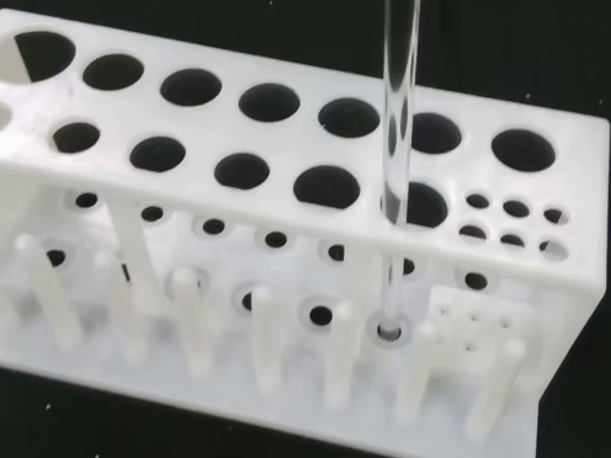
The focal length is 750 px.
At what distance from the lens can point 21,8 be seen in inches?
16.76

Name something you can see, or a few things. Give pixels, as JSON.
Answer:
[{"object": "rod", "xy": [400, 117]}]

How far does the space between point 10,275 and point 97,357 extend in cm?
5.2

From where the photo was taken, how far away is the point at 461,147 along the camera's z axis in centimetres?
25.0

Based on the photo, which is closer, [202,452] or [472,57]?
[202,452]

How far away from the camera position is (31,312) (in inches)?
11.99

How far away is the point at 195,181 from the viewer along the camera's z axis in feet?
0.785

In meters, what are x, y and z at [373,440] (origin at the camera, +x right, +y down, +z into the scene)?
(0.025, 0.078, 0.277)

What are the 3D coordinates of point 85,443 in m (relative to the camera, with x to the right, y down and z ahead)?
(-0.080, 0.079, 0.281)

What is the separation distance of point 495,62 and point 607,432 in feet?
0.680

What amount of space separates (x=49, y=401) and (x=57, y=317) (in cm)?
3.6

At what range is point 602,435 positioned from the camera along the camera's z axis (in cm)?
28.3

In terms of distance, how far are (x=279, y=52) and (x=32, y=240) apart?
0.201 meters

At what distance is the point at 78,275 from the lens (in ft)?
1.045

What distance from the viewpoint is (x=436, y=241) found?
8.87 inches

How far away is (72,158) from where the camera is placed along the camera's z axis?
24.5 cm

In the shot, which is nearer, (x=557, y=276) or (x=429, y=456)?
(x=557, y=276)

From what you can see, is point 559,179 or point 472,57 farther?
point 472,57
